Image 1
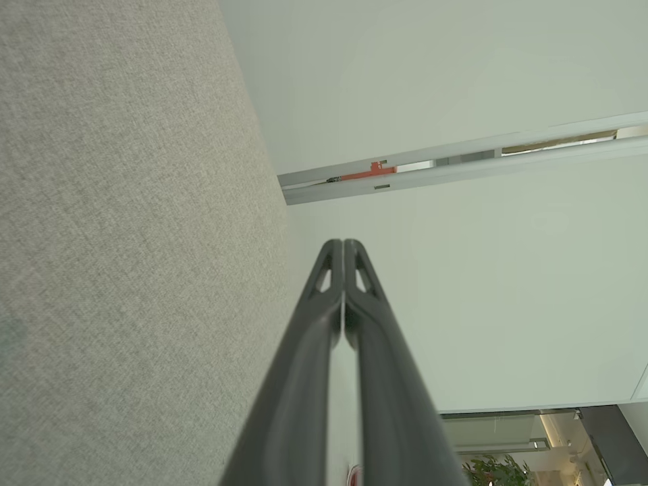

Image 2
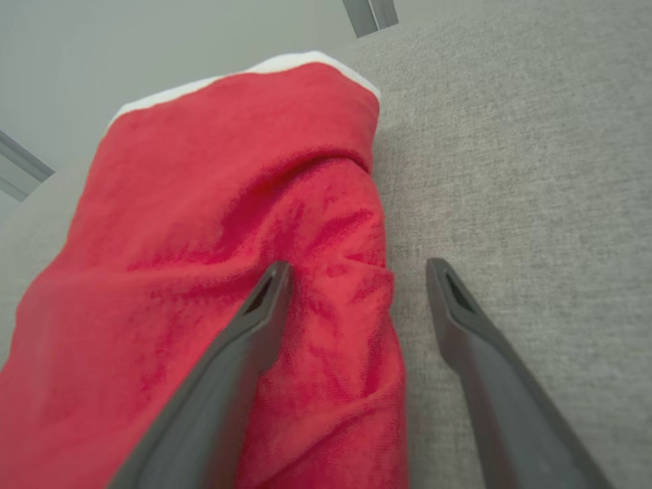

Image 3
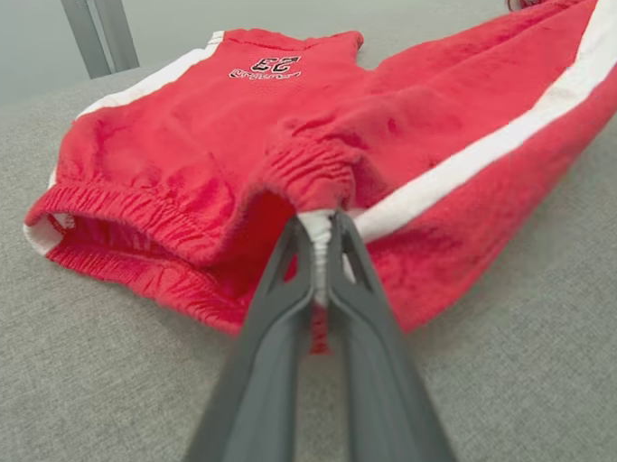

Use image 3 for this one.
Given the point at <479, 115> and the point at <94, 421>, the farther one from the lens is the point at <479, 115>.
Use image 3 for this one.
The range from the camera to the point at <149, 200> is 19.4 centimeters.
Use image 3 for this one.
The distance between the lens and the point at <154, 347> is 18.6 centimeters.
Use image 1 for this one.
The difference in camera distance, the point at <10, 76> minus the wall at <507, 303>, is -74.7 centimeters.
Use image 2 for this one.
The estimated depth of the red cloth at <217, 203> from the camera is 10.4 centimeters.
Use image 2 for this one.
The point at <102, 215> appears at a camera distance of 13.0 centimeters.
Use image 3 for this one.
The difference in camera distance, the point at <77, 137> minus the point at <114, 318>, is 4.2 centimeters.
